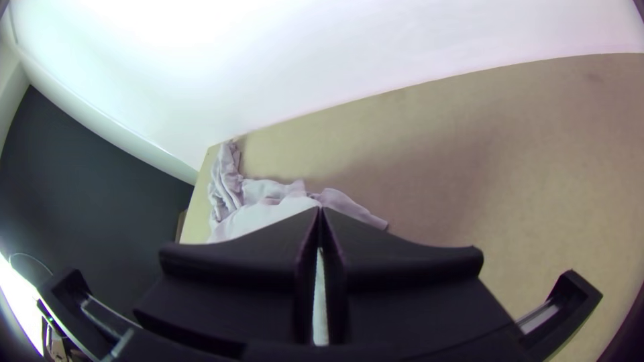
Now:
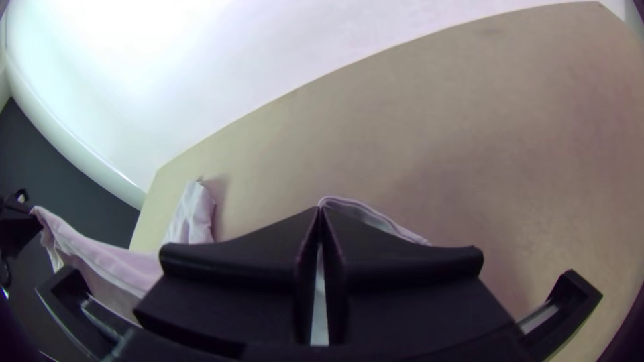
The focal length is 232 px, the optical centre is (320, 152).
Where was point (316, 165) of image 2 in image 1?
[452, 197]
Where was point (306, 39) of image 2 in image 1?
[425, 38]
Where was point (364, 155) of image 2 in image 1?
[500, 197]
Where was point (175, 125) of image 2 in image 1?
[238, 107]
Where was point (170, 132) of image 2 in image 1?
[230, 114]
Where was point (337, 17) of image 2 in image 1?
[463, 21]
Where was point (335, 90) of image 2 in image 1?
[458, 105]
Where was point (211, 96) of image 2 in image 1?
[292, 82]
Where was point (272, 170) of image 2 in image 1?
[397, 192]
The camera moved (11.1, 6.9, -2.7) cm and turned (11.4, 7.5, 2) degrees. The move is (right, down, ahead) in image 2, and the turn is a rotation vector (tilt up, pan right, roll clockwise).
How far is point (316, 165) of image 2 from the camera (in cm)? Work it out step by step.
In image 1: (452, 197)
Lens distortion: too large to triangulate
Depth: about 23.0 cm
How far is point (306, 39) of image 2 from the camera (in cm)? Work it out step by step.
In image 1: (425, 38)
Lens distortion: too large to triangulate
Depth: about 30.3 cm
